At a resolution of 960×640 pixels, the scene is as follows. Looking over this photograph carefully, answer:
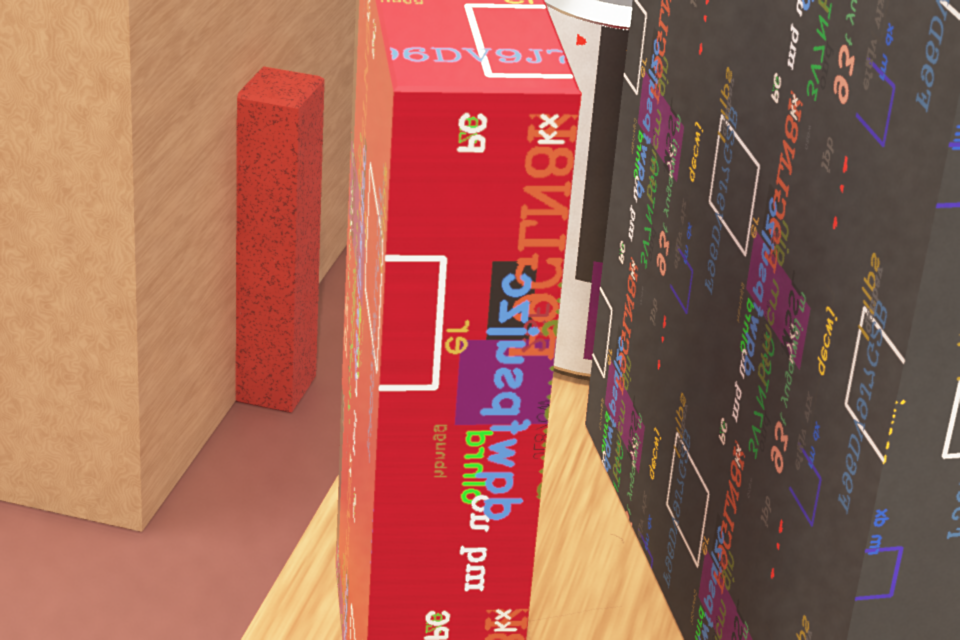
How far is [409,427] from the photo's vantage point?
1.271 feet

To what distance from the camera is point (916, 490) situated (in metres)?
0.38

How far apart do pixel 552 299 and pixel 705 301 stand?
4.06 inches

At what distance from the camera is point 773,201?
42.4 cm

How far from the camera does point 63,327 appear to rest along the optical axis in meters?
1.70

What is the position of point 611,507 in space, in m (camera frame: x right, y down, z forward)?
(0.037, 0.052, 0.549)

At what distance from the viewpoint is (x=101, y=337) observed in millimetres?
1693

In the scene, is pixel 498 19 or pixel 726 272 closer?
pixel 498 19

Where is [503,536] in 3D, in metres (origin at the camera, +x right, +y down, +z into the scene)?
(0.005, 0.044, 0.404)

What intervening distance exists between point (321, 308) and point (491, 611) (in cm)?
175.7

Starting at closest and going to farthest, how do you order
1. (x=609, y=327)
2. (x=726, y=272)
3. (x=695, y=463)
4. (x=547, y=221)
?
(x=547, y=221) → (x=726, y=272) → (x=695, y=463) → (x=609, y=327)

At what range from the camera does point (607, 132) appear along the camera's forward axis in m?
0.56

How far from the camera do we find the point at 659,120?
1.636 feet

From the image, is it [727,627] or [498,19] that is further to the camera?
[727,627]

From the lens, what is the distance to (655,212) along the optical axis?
506mm

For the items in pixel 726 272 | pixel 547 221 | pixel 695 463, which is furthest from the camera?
pixel 695 463

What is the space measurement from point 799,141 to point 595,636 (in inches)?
6.07

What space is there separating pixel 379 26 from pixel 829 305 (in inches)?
4.17

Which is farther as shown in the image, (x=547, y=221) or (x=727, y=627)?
(x=727, y=627)

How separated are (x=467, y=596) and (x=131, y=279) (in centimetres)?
128.1

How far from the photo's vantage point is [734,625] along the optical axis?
0.46 m

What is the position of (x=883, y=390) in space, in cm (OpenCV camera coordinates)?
(7.6, 1.3, 37.3)

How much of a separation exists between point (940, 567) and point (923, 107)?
97mm
